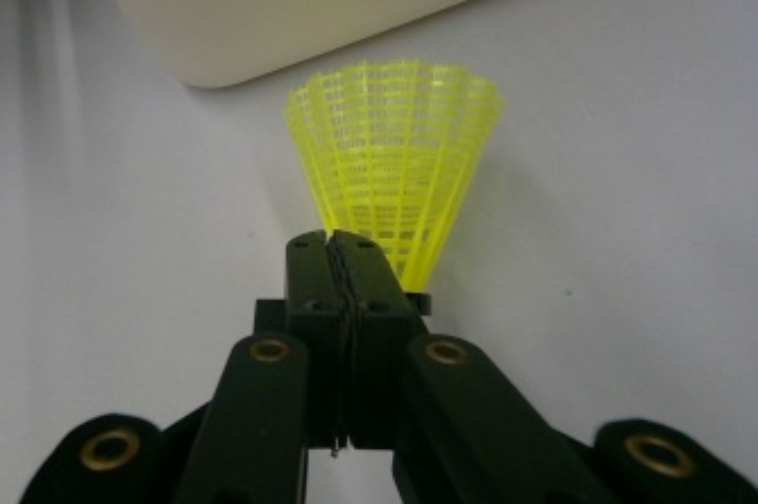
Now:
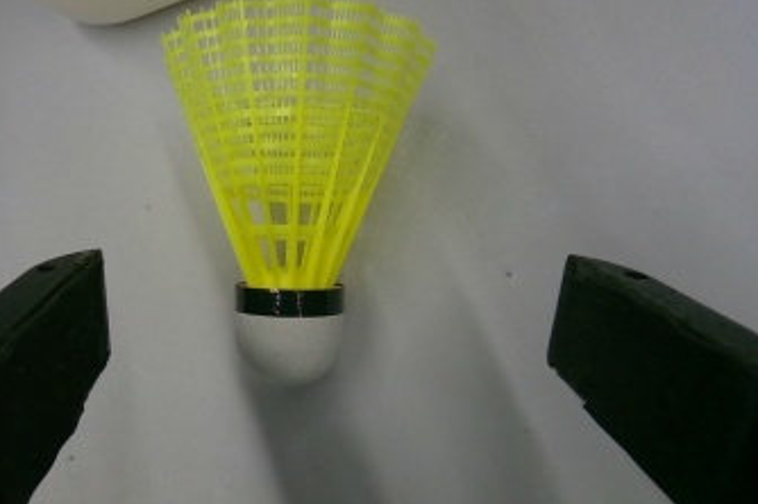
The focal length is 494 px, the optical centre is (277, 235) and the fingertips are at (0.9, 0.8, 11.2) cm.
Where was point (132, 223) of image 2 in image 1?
[236, 248]
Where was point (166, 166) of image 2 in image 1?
[265, 202]
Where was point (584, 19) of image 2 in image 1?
[620, 87]
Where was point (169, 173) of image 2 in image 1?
[267, 207]
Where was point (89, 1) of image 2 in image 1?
[207, 67]
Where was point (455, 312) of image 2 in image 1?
[523, 323]
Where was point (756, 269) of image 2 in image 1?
out of view
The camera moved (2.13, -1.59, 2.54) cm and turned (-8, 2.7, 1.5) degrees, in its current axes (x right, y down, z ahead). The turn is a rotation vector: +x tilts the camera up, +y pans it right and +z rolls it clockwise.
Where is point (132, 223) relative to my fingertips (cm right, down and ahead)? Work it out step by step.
Match in image 1: (236, 248)
Lens distortion: small
Corrected for the turn = (236, 248) rotated by (8, -2.7, -1.5) degrees = (212, 180)
Disparity in x = 212 - 132 = 80 px
Pixels from centre = 212 - 277 = -65 px
Depth = (focal length × move right - pixels from centre × move ahead) / disparity = (494 × 2.13 - (-65) × 2.54) / 80 = (1052.22 - (-165.1)) / 80 = 1217.32 / 80 = 15.2 cm
Right of the camera = (x - centre x) × depth / focal length = (132 - 277) × 15.2 / 494 = -4.5 cm
Down from the camera = (y - centre y) × depth / focal length = (223 - 235) × 15.2 / 494 = -0.4 cm
Offset = (right, down, depth) - fingertips = (-4.5, -0.4, 15.2) - (0.9, 0.8, 11.2) = (-5.4, -1.2, 4.0) cm
If I closed now, would that point be between the fingertips? no
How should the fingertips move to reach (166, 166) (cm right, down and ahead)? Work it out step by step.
Match in image 1: (265, 202)
Lens distortion: small
Corrected for the turn = (265, 202) rotated by (8, -2.7, -1.5) degrees = (239, 132)
Disparity in x = 239 - 166 = 73 px
Pixels from centre = 239 - 277 = -38 px
Depth = (focal length × move right - pixels from centre × move ahead) / disparity = (494 × 2.13 - (-38) × 2.54) / 73 = (1052.22 - (-96.52)) / 73 = 1148.74 / 73 = 15.7 cm
Right of the camera = (x - centre x) × depth / focal length = (166 - 277) × 15.7 / 494 = -3.5 cm
Down from the camera = (y - centre y) × depth / focal length = (166 - 235) × 15.7 / 494 = -2.2 cm
Offset = (right, down, depth) - fingertips = (-3.5, -2.2, 15.7) - (0.9, 0.8, 11.2) = (-4.4, -3.0, 4.5) cm
If I closed now, would that point be between the fingertips? no
